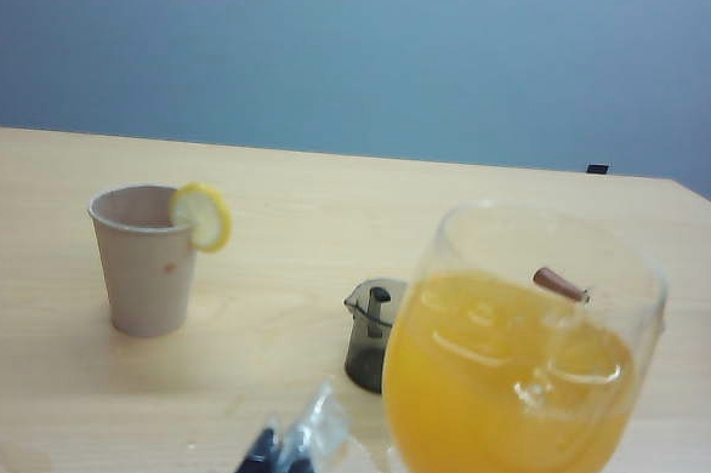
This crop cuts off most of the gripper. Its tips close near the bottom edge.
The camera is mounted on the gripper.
the paper cup at x=148, y=256 approach depth from the gripper tips = 24.2 centimetres
the paper cup at x=148, y=256 L-R distance from jaws = left 11.4 centimetres
